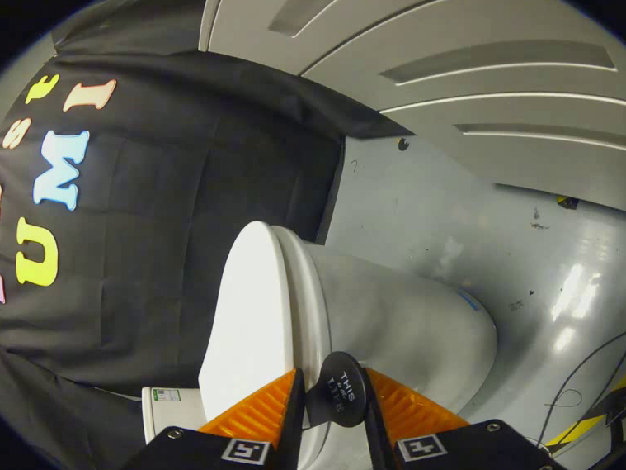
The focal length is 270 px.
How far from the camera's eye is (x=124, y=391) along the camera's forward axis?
0.822 metres

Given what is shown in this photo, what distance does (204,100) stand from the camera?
35.49 inches

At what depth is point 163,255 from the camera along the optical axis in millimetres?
945

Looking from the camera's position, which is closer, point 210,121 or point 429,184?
point 429,184

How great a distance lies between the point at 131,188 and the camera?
85.8cm

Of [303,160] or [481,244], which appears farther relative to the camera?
[303,160]

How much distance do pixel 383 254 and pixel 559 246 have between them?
0.488 metres

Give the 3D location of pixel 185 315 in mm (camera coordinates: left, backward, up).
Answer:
(542, -1003, -369)

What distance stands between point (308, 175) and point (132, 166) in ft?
2.413

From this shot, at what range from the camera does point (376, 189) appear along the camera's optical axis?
842 millimetres

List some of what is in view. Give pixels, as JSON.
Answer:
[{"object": "white toilet lid", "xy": [248, 316]}]

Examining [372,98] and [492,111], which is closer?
[492,111]

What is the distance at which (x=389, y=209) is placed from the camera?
2.517 feet

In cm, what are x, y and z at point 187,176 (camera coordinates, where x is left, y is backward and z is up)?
(48.1, -94.2, 26.6)

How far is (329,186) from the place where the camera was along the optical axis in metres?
1.190

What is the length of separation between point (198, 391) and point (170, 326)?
64.8 cm

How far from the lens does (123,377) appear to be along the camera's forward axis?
2.822 feet

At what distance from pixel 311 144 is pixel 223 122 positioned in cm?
39.5
